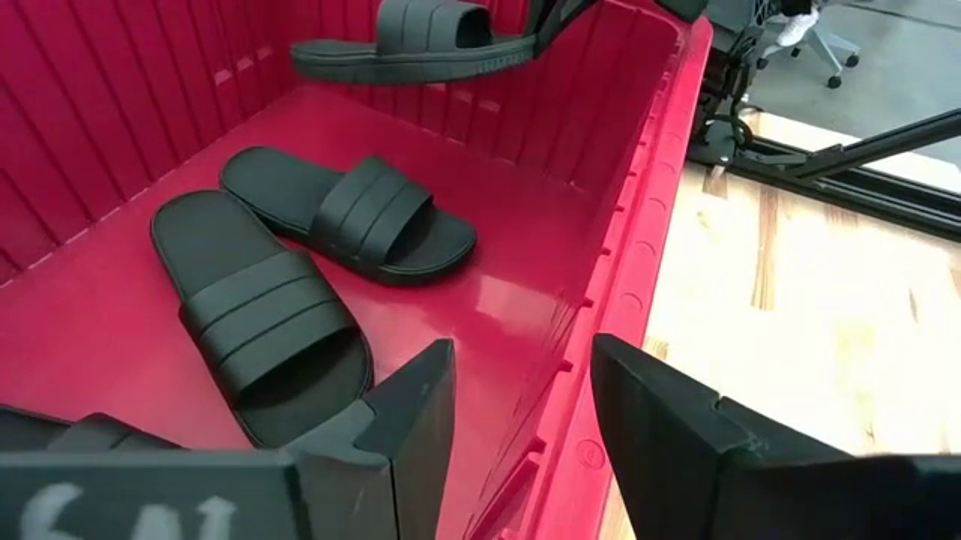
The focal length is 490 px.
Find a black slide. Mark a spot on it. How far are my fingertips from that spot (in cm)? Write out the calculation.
Where the fingertips would meet: pixel (528, 359), depth ≈ 11.0 cm
Black slide: pixel (362, 215), depth ≈ 39.8 cm
Forward = object depth − fingertip depth = 39.8 − 11.0 = 28.8 cm
Right of the fingertips ≈ -10.9 cm
Down from the fingertips ≈ -6.8 cm
Total distance = √(forward² + right² + down²) = √(28.8² + (-10.9)² + (-6.8)²) = 31.5 cm
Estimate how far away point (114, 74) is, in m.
0.379
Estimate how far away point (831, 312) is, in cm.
46.5
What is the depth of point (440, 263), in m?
0.419
